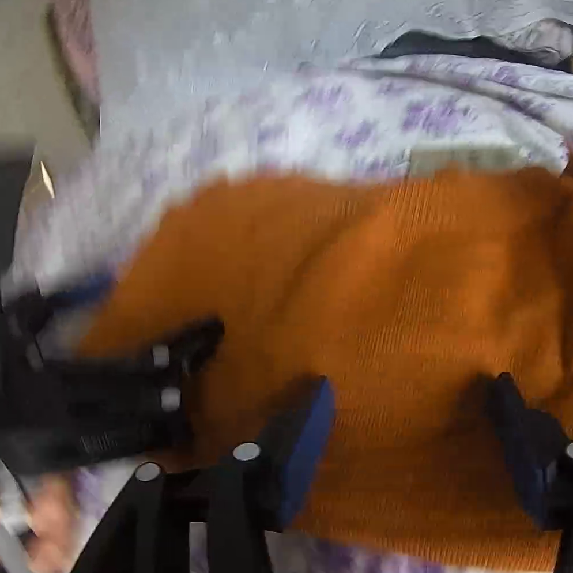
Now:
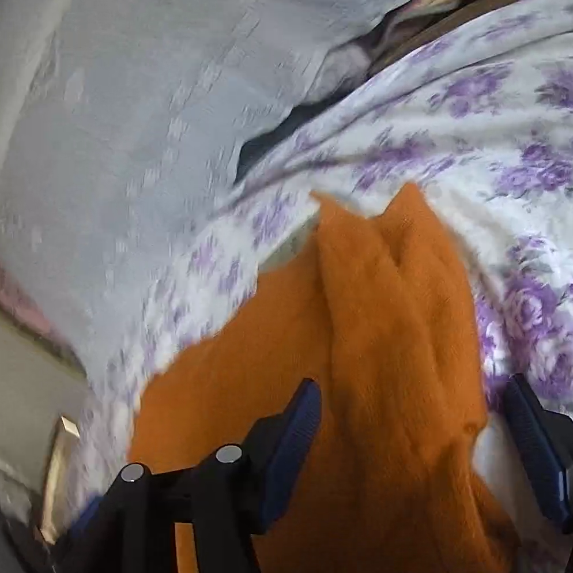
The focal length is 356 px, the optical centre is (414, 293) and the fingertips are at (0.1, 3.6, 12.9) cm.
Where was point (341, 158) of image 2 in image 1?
[550, 120]
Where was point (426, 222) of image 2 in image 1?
out of view
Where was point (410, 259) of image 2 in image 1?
out of view
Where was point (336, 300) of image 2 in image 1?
out of view
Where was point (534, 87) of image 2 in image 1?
out of view
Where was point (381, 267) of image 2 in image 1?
out of view
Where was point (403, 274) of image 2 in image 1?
out of view
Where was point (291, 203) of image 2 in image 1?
[469, 118]
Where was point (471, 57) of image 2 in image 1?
out of view
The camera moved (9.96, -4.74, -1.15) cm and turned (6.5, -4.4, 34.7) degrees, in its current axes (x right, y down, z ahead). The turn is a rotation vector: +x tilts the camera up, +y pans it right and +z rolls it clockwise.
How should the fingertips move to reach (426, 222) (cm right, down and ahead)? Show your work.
In image 1: out of view, so can't triangulate
Estimated depth ≈ 15.1 cm
Right of the camera = (x - centre x) * depth / focal length = (426 - 414) * 15.1 / 356 = 0.5 cm
Down from the camera = (y - centre y) * depth / focal length = (222 - 293) * 15.1 / 356 = -3.0 cm
Offset = (right, down, depth) - fingertips = (0.5, -3.0, 15.1) - (0.1, 3.6, 12.9) = (0.4, -6.6, 2.2) cm
Is that point where the fingertips would close? no
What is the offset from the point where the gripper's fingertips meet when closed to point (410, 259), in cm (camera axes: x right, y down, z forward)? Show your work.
In image 1: out of view, so can't triangulate
Estimated depth ≈ 13.8 cm
Right of the camera = (x - centre x) * depth / focal length = (410 - 414) * 13.8 / 356 = -0.2 cm
Down from the camera = (y - centre y) * depth / focal length = (259 - 293) * 13.8 / 356 = -1.3 cm
Offset = (right, down, depth) - fingertips = (-0.2, -1.3, 13.8) - (0.1, 3.6, 12.9) = (-0.3, -4.9, 0.9) cm
Is that point where the fingertips would close? no
